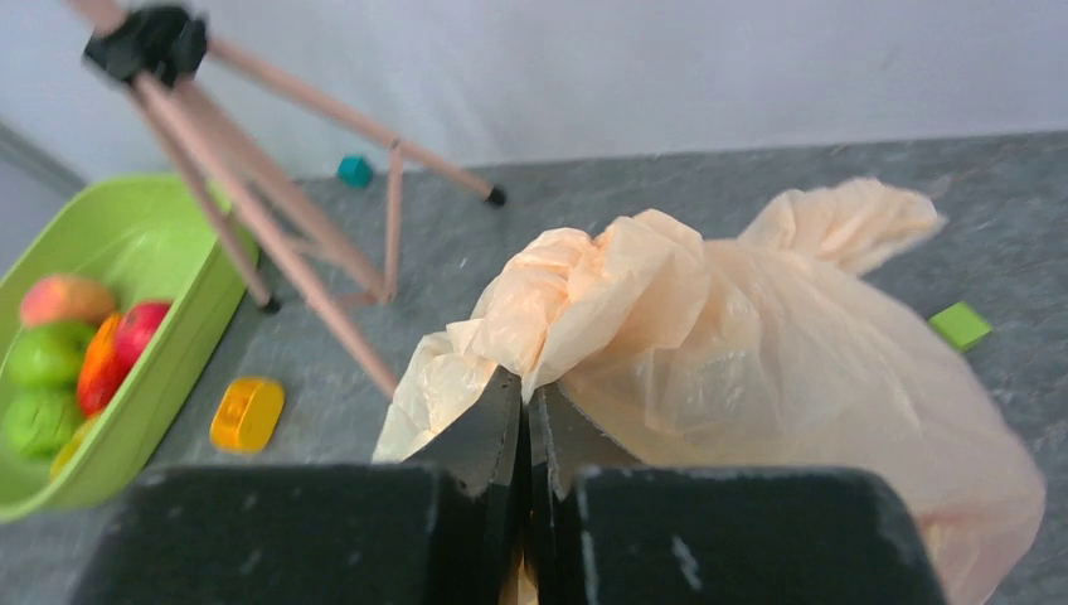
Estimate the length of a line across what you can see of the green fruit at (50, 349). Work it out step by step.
Real size: about 6.5 cm
Opposite edges: (50, 323), (50, 386)
Apparent size = 386 - 323 = 63 px
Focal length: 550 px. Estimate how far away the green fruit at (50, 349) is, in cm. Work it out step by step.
Depth = focal length * real size / apparent size = 550 * 6.5 / 63 = 56.7 cm
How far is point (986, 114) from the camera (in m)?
0.430
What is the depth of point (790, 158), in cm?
48.5
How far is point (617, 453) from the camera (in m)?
0.082
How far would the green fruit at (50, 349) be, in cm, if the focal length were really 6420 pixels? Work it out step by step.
Depth = focal length * real size / apparent size = 6420 * 6.5 / 63 = 662.4 cm
